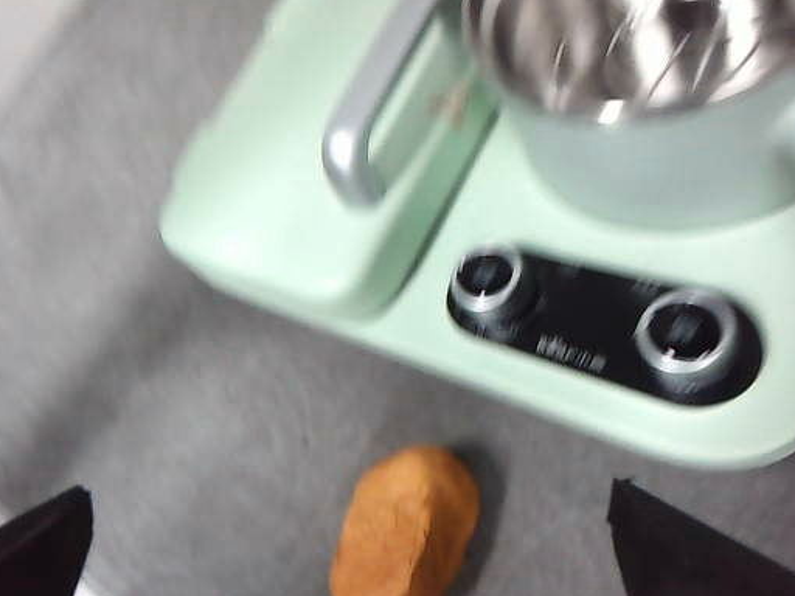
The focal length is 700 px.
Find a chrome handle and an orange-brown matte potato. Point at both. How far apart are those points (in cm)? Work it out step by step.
Chrome handle: at (356, 179), depth ≈ 32.7 cm
Orange-brown matte potato: at (410, 519), depth ≈ 31.4 cm
Gap in the image plane ≈ 15.8 cm
Depth gap = 32.7 - 31.4 = 1.3 cm
Straight-line distance = sqrt(gap in the image plane^2 + depth gap^2) = sqrt(15.8^2 + 1.3^2) = 15.9 cm
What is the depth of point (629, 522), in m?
0.11
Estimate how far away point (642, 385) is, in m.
0.28
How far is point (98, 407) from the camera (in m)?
0.51
